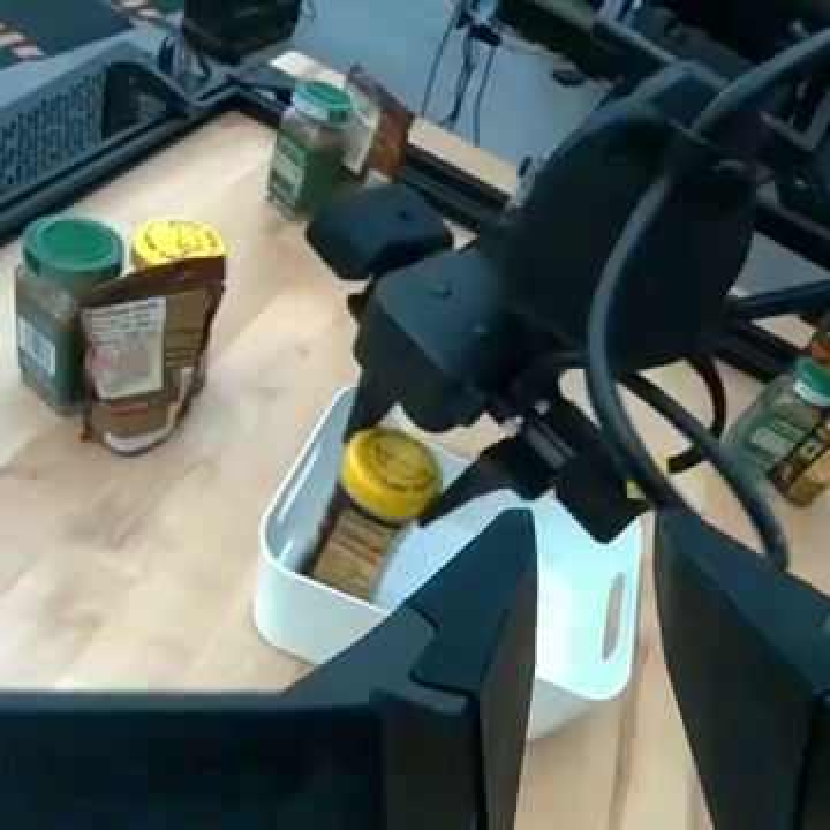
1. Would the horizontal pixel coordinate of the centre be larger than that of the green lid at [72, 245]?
Yes
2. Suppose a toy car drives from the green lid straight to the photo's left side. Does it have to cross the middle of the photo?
No
